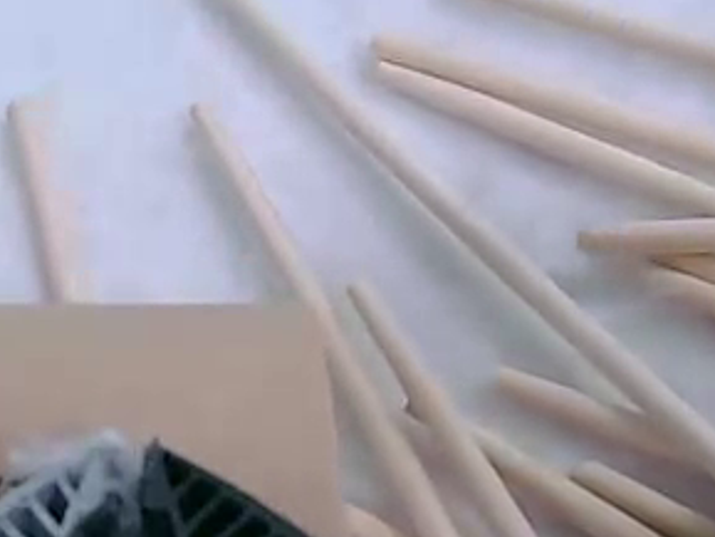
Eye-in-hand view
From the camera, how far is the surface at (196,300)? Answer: Depth: 18.0 centimetres.
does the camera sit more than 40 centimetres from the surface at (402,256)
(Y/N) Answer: N
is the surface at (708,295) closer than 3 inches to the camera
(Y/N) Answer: N
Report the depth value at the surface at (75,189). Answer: About 18.6 centimetres from the camera.
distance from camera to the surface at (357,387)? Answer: About 17.0 centimetres from the camera.
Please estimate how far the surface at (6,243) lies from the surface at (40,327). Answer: Straight line: 5.7 centimetres.
